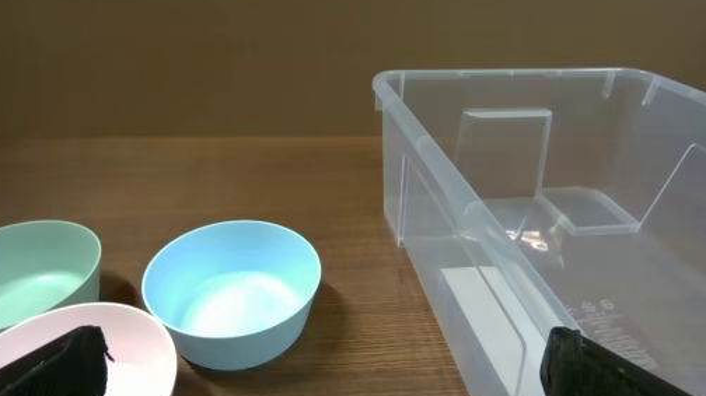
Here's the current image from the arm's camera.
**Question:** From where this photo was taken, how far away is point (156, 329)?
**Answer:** 26.3 cm.

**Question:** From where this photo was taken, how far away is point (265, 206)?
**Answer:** 46.4 cm.

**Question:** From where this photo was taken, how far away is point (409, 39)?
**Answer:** 55.6 cm.

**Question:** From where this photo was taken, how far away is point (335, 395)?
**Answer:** 28.3 cm.

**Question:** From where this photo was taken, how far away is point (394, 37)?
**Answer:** 55.2 cm.

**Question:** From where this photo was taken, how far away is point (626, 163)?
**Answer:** 46.4 cm.

